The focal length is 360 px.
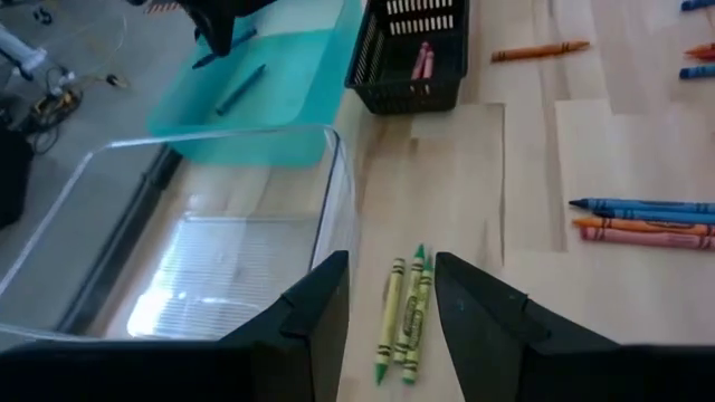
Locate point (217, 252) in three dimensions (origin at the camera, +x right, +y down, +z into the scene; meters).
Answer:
(-0.137, 0.047, 0.345)

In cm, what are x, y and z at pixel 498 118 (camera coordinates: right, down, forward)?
(13.1, -8.1, 34.2)

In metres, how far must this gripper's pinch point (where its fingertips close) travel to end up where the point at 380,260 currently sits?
0.190

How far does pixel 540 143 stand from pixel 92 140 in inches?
98.72

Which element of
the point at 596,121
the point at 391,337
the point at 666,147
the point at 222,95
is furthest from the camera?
the point at 222,95

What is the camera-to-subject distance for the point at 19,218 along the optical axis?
6.171ft

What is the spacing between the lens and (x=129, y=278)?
35.7 centimetres

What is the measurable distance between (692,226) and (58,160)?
2.719m

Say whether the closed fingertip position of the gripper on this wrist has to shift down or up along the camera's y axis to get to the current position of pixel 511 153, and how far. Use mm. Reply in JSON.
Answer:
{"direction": "up", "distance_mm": 64}

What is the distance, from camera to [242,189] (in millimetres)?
380

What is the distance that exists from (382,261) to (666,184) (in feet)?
0.731

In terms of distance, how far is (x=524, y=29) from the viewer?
0.396m

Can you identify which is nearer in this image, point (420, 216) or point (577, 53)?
point (420, 216)

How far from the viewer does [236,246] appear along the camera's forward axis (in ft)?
1.125

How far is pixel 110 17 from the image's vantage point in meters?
2.975

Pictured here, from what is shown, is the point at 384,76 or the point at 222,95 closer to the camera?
the point at 384,76

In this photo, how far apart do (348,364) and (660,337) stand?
0.662ft

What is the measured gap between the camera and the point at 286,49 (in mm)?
494

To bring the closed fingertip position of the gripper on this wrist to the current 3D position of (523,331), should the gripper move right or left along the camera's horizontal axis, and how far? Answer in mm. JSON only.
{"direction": "right", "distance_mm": 18}

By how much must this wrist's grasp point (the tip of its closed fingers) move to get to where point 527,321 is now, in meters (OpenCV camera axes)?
(0.020, 0.002, -0.044)

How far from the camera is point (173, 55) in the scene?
2386 millimetres

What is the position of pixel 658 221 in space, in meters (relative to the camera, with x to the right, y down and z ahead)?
(0.210, 0.012, 0.252)

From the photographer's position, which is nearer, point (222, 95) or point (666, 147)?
point (666, 147)

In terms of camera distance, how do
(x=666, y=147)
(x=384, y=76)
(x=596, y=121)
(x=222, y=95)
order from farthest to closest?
1. (x=222, y=95)
2. (x=384, y=76)
3. (x=596, y=121)
4. (x=666, y=147)

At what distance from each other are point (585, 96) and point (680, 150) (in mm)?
87

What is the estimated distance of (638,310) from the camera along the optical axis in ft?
0.761

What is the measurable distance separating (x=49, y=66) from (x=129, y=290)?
11.013ft
